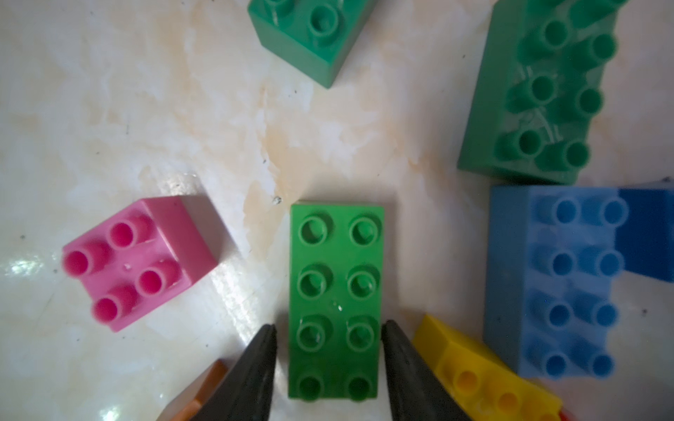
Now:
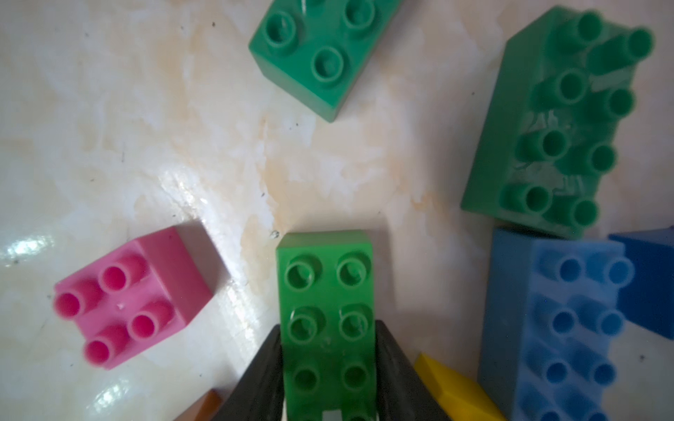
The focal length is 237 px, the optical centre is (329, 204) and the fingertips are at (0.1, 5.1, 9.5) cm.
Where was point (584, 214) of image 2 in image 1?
[576, 156]
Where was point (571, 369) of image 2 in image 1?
[573, 312]
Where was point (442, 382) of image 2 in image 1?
[446, 334]
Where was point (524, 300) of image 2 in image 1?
[523, 248]
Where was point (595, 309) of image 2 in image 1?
[593, 252]
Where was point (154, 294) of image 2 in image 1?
[160, 253]
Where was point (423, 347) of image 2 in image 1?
[427, 309]
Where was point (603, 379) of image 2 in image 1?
[606, 320]
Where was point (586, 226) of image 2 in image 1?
[578, 167]
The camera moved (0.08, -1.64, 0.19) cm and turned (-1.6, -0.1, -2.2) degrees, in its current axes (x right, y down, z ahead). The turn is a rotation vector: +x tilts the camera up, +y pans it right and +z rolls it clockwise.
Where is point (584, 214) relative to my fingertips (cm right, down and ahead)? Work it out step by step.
Match in image 1: (576, 156)
Lens distortion: small
Without the rotation = (576, 156) rotated by (1.6, 0.1, 2.2) degrees = (580, 159)
Disparity in y = 159 − 214 = -55 px
Pixels from centre = 159 − 204 = -45 px
Depth = (focal length × move down − pixels from centre × move ahead) ÷ disparity = (237 × (-1.64) − (-45) × 0.19) ÷ (-55) = (-388.68 − (-8.55)) ÷ (-55) = -380.13 ÷ (-55) = 6.9 cm
Right of the camera = (x − centre x) × depth ÷ focal length = (584 − 329) × 6.9 ÷ 237 = 7.4 cm
Down from the camera = (y − centre y) × depth ÷ focal length = (214 − 204) × 6.9 ÷ 237 = 0.3 cm
From the fingertips = (right, down, depth) − fingertips = (7.4, 0.3, 6.9) − (0.1, 5.1, 9.5) = (7.3, -4.8, -2.6) cm
Between the fingers? no
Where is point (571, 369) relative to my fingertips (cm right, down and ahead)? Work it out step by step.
Match in image 1: (573, 312)
Lens distortion: small
Without the rotation = (573, 312) rotated by (1.6, 0.1, 2.2) degrees = (567, 313)
Disparity in y = 313 − 369 = -56 px
Pixels from centre = 313 − 204 = 109 px
Depth = (focal length × move down − pixels from centre × move ahead) ÷ disparity = (237 × (-1.64) − 109 × 0.19) ÷ (-56) = (-388.68 − 20.71) ÷ (-56) = -409.39 ÷ (-56) = 7.3 cm
Right of the camera ≈ 7.5 cm
Down from the camera ≈ 4.8 cm
From the fingertips = (right, down, depth) − fingertips = (7.5, 4.8, 7.3) − (0.1, 5.1, 9.5) = (7.4, -0.3, -2.2) cm
Between the fingers? no
